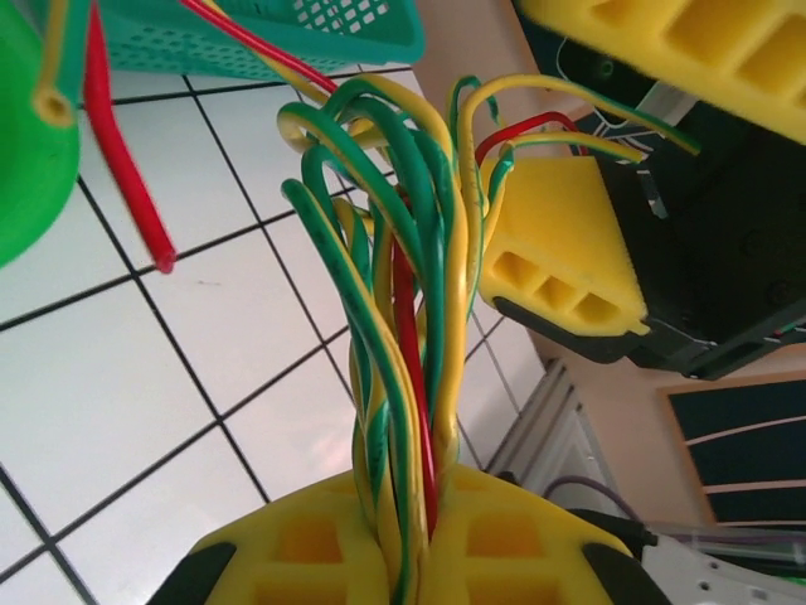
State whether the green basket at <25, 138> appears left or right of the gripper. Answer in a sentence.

The lateral correction needed for the green basket at <25, 138> is to the left.

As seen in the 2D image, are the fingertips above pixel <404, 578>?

Yes.

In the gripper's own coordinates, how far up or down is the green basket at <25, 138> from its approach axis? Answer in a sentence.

In the gripper's frame, the green basket at <25, 138> sits relative to its pointing line, up or down, at 1.8 in up.

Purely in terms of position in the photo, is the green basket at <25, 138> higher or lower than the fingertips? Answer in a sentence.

The green basket at <25, 138> is higher in the photo.

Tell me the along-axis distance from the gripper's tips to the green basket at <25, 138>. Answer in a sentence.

Projected onto the approach axis, the distance from the fingertips to the green basket at <25, 138> comes to 4.7 in.

